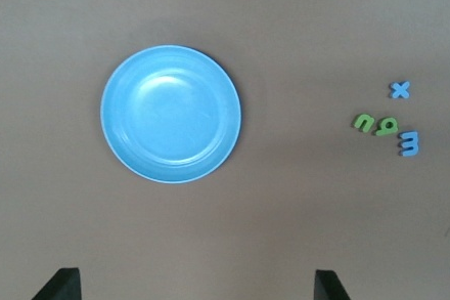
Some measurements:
* **the blue plate at (170, 102) width (real):** 199 mm.
* **the blue plate at (170, 102) range from camera:** 581 mm.
